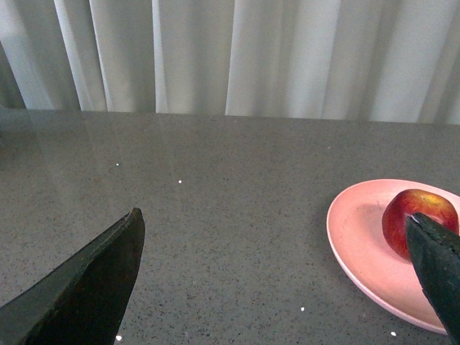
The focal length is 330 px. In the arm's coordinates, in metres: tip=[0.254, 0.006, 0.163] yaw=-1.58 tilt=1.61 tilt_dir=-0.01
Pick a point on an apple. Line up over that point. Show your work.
Apple: at (410, 201)
Going straight down, the gripper lands: below the picture
Gap right in the picture ≈ 0.184 m
Gap up in the picture ≈ 0.216 m
Picture right, in the arm's axes = (cos(yaw), sin(yaw)) = (cos(-1.58), sin(-1.58)) = (-0.009, -1.000)
Picture up, in the arm's axes = (-sin(yaw), cos(yaw)) = (1.000, -0.009)
Move = gap right * picture right + gap up * picture up = 0.184 * (-0.009, -1.000) + 0.216 * (1.000, -0.009) = (0.214, -0.186) m
Goal = tip + move = (0.254, 0.006) + (0.214, -0.186) = (0.468, -0.180) m
Length of the move = sqrt(0.214^2 + (-0.186)^2) = 0.284 m
Lined up before the move (within 0.02 m)? 0.284 >= 0.02, so no
